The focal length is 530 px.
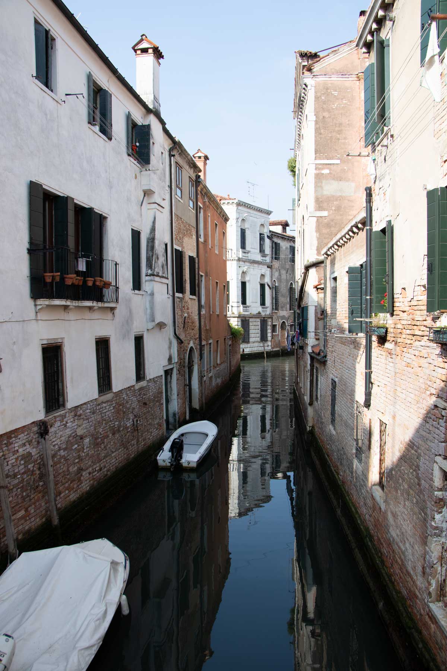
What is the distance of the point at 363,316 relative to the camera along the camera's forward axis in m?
8.34

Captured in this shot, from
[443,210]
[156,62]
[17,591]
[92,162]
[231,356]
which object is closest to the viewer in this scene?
[443,210]

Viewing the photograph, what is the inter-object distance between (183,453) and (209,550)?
15.2 feet

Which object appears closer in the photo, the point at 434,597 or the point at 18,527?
the point at 434,597

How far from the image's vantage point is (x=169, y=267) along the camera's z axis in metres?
14.8

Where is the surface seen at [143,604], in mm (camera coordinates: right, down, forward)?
(-1079, 3652, 7129)

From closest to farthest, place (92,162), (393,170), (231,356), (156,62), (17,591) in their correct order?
(17,591), (393,170), (92,162), (156,62), (231,356)

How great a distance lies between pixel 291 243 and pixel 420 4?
43.0 m

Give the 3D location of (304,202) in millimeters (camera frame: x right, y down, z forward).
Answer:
(2882, -4723, 18688)

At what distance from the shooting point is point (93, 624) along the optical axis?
5297mm

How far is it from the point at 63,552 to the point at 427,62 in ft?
19.9

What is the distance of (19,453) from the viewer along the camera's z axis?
278 inches

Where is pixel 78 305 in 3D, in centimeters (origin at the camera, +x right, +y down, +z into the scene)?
(-237, -49, 859)

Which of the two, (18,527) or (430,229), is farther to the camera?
(18,527)

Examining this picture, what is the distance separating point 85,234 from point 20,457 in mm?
4222

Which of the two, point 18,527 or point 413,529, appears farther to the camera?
point 18,527

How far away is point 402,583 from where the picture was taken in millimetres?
5812

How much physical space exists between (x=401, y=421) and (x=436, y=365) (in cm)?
142

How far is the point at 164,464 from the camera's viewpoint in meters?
12.5

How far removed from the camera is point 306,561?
8.62m

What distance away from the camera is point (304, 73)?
15.9 meters

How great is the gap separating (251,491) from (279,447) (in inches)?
150

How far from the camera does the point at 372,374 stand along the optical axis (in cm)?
783
